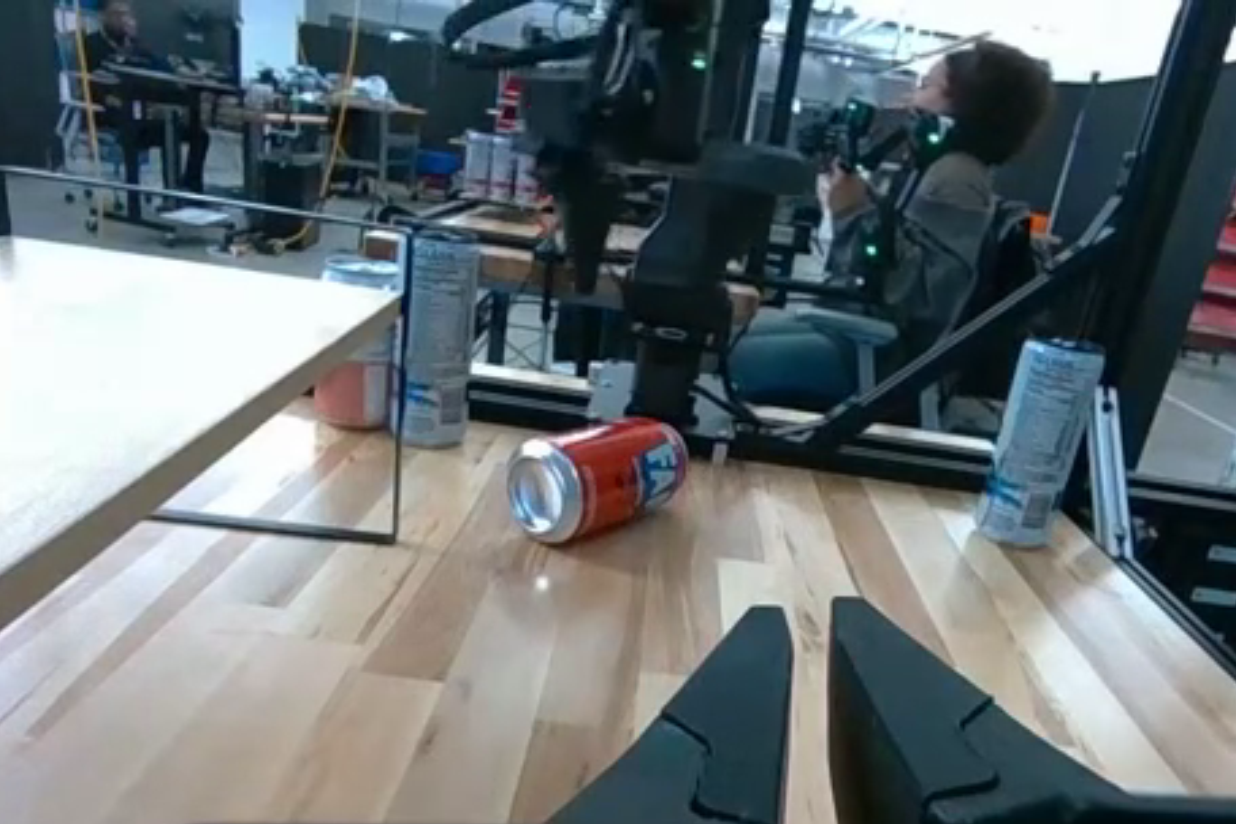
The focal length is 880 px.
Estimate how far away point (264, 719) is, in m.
0.361
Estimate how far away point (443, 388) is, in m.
0.660
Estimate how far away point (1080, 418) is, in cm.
64.2
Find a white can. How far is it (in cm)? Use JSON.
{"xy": [502, 174], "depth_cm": 232.7}
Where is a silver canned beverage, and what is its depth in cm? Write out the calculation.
Position in the image: (443, 248)
Opposite edges: (433, 446), (446, 230)
Span in pixels = √((446 - 433)² + (446 - 230)²) = 216 px
Real span ≈ 16.1 cm
Depth = focal length × real span / span in pixels = 880 × 16.1 / 216 = 65.6 cm
